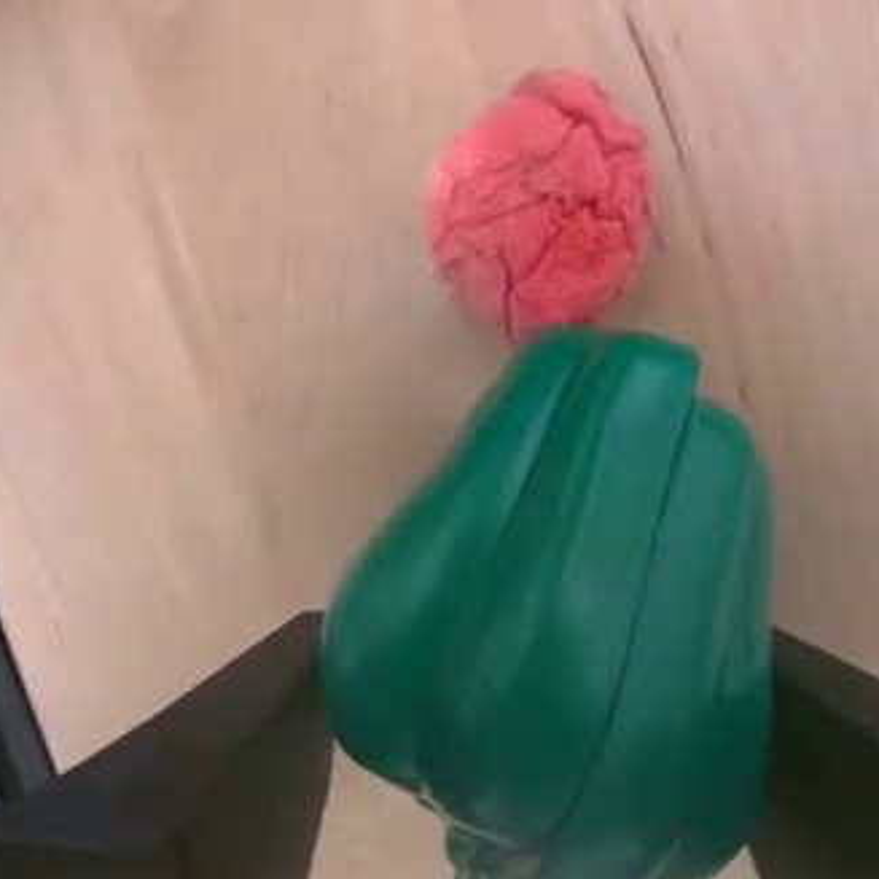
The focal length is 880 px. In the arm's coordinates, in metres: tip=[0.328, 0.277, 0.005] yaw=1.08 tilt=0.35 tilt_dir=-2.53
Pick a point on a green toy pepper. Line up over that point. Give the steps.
Green toy pepper: pixel (565, 619)
Going straight down, the gripper lands at: (532, 639)
Error right in the image ~ 0.009 m
Error up in the image ~ 0.014 m
Image right, in the arm's axes = (cos(yaw), sin(yaw)) = (cos(1.08), sin(1.08)) = (0.471, 0.882)
Image up, in the arm's axes = (-sin(yaw), cos(yaw)) = (-0.882, 0.471)
Move = error right * image right + error up * image up = 0.009 * (0.471, 0.882) + 0.014 * (-0.882, 0.471) = (-0.008, 0.015) m
Goal = tip + move = (0.328, 0.277) + (-0.008, 0.015) = (0.320, 0.292) m
Distance to move = sqrt((-0.008)**2 + 0.015**2) = 0.017 m
Lined up already (within 0.02 m)? 0.017 < 0.02, so yes
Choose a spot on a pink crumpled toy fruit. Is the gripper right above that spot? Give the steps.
Pink crumpled toy fruit: pixel (541, 200)
Going straight down, the gripper lands at: (532, 639)
Error right in the image ~ -0.001 m
Error up in the image ~ 0.052 m
Image right, in the arm's axes = (cos(yaw), sin(yaw)) = (cos(1.08), sin(1.08)) = (0.471, 0.882)
Image up, in the arm's axes = (-sin(yaw), cos(yaw)) = (-0.882, 0.471)
Move = error right * image right + error up * image up = -0.001 * (0.471, 0.882) + 0.052 * (-0.882, 0.471) = (-0.046, 0.024) m
Goal = tip + move = (0.328, 0.277) + (-0.046, 0.024) = (0.282, 0.301) m
Distance to move = sqrt((-0.046)**2 + 0.024**2) = 0.052 m
Lined up (within 0.02 m)? 0.052 >= 0.02, so no
